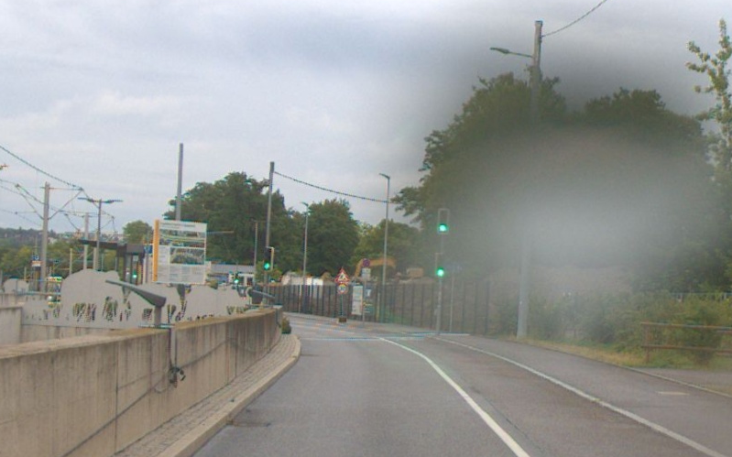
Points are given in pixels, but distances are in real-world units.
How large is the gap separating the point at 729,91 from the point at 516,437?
151 feet

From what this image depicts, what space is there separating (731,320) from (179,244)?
145 ft

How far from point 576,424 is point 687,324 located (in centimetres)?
1748

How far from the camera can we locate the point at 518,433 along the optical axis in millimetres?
16488

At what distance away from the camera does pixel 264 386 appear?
2364cm

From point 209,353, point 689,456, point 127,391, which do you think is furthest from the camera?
point 209,353

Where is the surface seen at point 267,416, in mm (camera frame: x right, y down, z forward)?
(-1242, 2277, 18807)

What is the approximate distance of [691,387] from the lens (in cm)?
2482

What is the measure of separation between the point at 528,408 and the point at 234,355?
5.52m

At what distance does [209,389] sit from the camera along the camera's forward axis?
19.8 meters

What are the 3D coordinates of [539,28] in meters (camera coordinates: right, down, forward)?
(6.33, -6.94, 54.20)

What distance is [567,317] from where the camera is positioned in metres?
52.6

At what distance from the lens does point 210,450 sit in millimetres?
14182

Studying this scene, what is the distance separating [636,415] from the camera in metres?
18.8

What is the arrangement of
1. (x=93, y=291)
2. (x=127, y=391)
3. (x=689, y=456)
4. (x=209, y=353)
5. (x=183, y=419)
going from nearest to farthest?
1. (x=127, y=391)
2. (x=689, y=456)
3. (x=183, y=419)
4. (x=209, y=353)
5. (x=93, y=291)

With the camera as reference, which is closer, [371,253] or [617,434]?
[617,434]

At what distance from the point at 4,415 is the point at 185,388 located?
8.67 meters

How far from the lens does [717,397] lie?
22436 mm

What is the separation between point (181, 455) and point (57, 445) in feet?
9.77

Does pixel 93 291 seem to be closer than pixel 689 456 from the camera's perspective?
No

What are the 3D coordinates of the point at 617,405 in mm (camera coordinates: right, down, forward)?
(3504, 2355, 20485)

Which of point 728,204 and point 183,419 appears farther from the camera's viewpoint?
point 728,204

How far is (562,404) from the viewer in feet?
68.3
